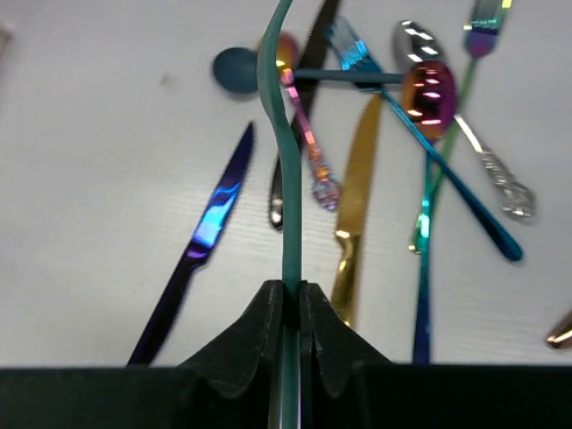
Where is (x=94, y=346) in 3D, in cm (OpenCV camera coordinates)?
(-14.1, 9.8, 33.5)

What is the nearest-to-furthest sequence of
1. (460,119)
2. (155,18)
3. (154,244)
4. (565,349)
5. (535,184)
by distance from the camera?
(565,349) → (535,184) → (460,119) → (154,244) → (155,18)

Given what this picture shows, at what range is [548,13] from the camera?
0.325 meters

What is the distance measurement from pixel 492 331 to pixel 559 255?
0.207ft

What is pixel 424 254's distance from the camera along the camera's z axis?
0.974 feet

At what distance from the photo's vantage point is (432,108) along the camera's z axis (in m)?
0.308

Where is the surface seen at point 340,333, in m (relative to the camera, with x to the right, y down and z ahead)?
(0.012, 0.025, 0.096)

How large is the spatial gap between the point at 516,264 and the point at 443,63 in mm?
141

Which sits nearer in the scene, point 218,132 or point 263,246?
point 263,246

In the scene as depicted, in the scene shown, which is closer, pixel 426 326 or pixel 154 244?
pixel 426 326

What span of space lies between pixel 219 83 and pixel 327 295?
184 millimetres

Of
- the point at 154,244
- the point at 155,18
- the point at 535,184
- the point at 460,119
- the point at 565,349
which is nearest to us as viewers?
the point at 565,349

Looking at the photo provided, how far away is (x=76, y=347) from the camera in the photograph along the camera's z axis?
33.9cm

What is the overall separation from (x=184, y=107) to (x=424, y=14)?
0.200 meters

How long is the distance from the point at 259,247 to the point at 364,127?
11.4 cm

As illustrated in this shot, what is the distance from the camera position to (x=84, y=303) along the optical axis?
0.348 meters

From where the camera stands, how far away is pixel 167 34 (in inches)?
15.89

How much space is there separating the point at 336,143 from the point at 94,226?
20.0 centimetres

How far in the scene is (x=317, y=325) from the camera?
102 millimetres

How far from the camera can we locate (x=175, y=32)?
40.2 centimetres

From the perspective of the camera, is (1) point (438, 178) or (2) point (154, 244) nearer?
(1) point (438, 178)

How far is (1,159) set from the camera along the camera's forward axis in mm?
409

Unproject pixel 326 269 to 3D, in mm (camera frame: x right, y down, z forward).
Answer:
(28, 38, 311)
